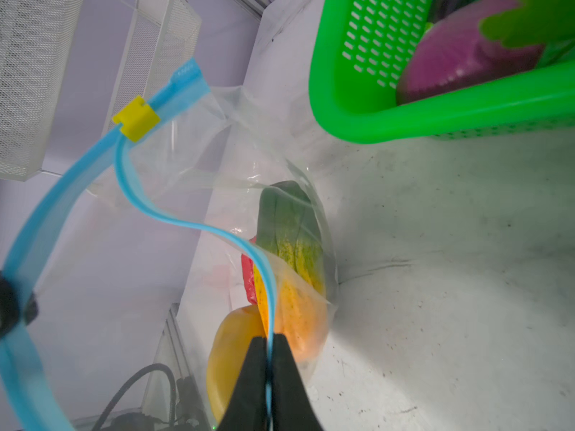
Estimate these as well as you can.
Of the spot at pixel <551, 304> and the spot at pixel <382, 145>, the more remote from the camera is the spot at pixel <382, 145>.
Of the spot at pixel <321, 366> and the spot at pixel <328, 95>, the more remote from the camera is the spot at pixel <321, 366>.
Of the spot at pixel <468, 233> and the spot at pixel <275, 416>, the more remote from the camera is the spot at pixel <468, 233>.
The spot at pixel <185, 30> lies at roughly 0.37 metres from the camera.
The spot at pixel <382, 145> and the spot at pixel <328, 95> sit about 0.09 metres from each other.
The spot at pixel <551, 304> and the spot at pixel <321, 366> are 0.17 metres apart.
